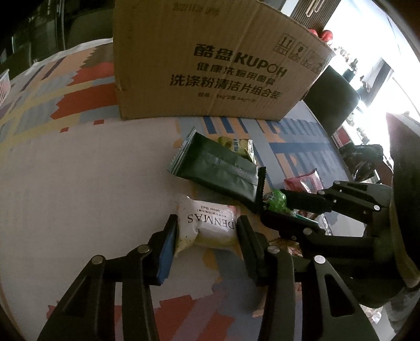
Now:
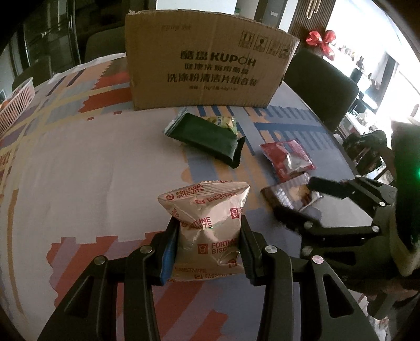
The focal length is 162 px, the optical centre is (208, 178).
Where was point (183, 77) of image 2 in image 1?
[192, 81]
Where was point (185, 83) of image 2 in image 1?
[194, 88]
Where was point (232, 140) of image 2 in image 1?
[253, 175]
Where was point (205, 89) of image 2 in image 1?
[218, 98]
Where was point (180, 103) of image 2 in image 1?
[182, 113]
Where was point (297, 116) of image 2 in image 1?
[308, 132]
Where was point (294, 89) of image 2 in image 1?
hidden
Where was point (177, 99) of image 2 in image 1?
[179, 108]
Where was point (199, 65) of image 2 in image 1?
[217, 67]
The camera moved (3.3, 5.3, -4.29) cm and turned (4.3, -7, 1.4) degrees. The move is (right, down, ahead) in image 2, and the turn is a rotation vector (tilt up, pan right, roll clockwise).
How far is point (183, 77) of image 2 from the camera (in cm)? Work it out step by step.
Same point in image 1: (192, 81)
Lens distortion: too large to triangulate
Depth ~ 18.3 cm
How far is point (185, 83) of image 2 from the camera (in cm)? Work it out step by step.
Same point in image 1: (194, 88)
Lens distortion: too large to triangulate
Depth ~ 19.3 cm
